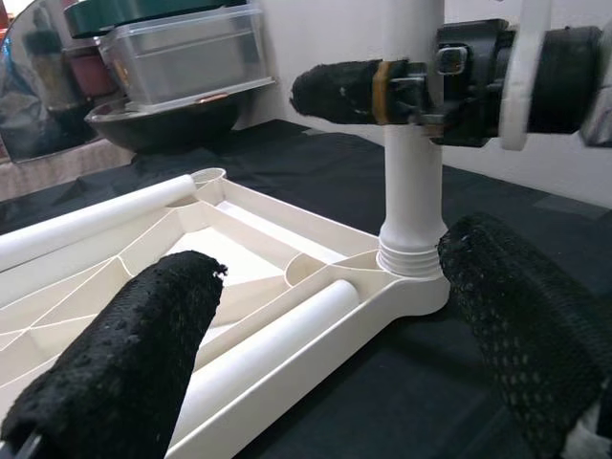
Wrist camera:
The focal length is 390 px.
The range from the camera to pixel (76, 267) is 15.2 in.
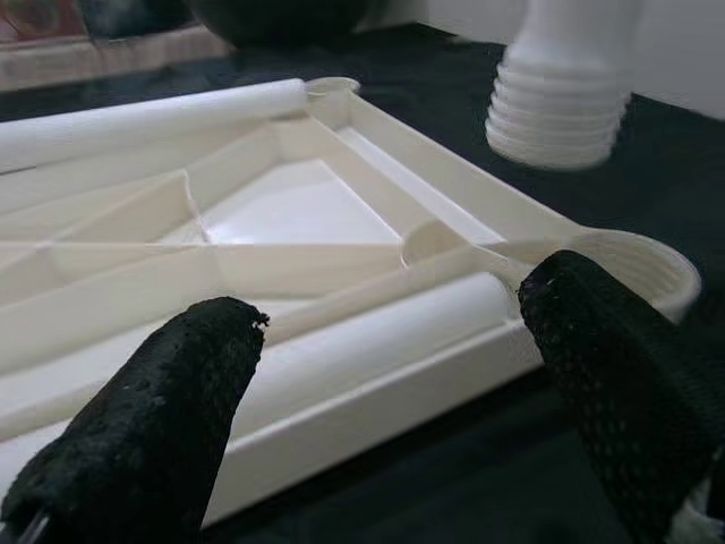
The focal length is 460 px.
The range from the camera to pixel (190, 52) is 37.3 in.
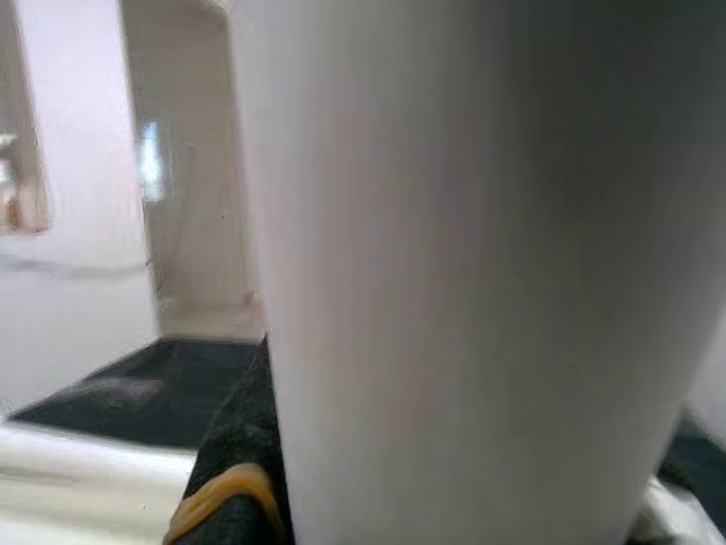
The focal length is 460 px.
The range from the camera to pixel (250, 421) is 2.7 in.
